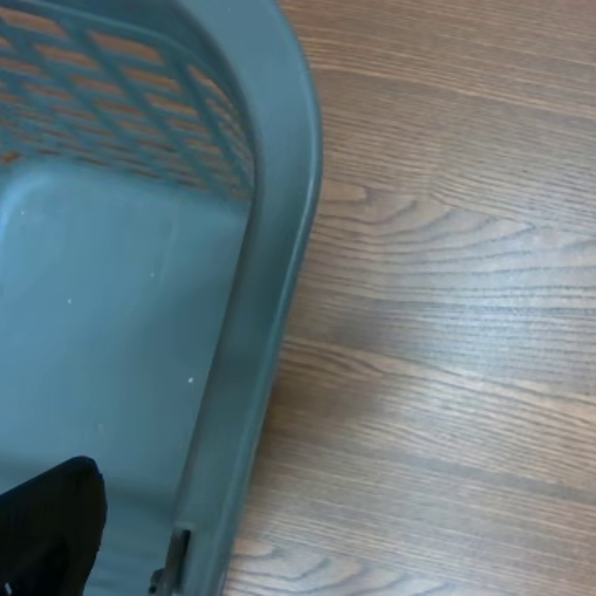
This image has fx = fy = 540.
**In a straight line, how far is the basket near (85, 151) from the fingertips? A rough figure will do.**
368 millimeters

